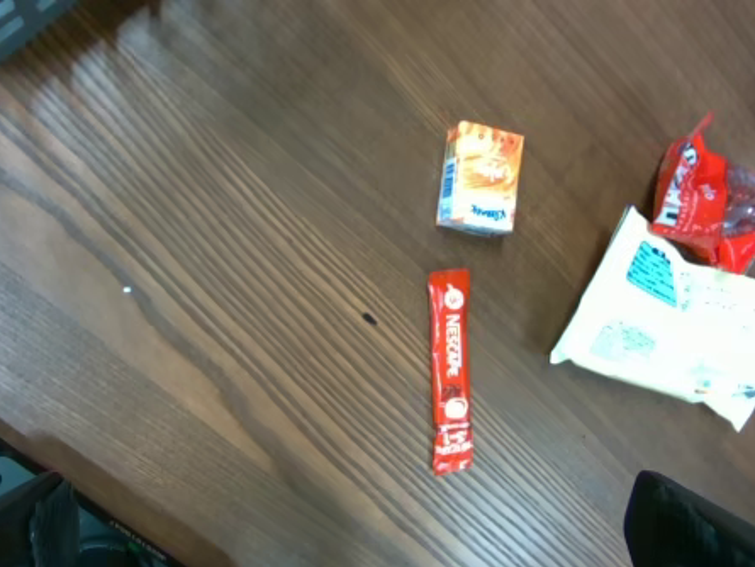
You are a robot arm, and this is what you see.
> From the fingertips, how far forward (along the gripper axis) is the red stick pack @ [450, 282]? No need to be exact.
Approximately 31 centimetres
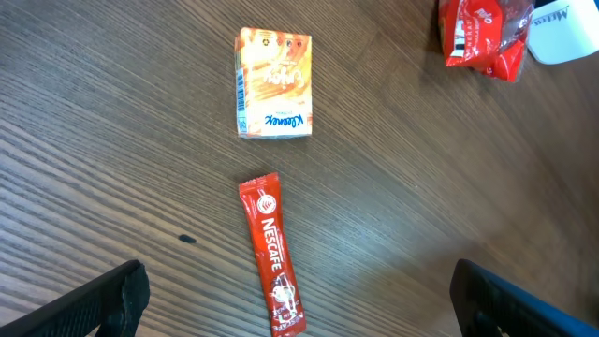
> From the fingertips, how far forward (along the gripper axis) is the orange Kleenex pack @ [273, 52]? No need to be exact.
Approximately 16 centimetres
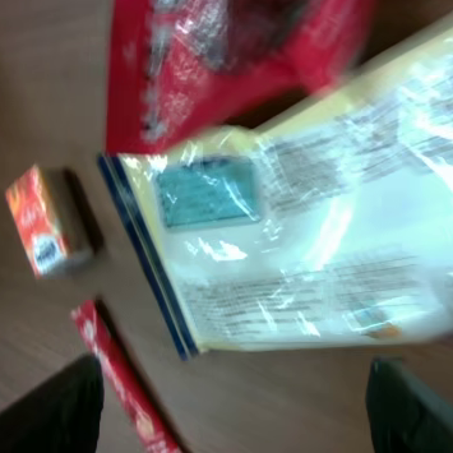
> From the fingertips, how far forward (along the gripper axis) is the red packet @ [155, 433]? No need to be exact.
Approximately 14 centimetres
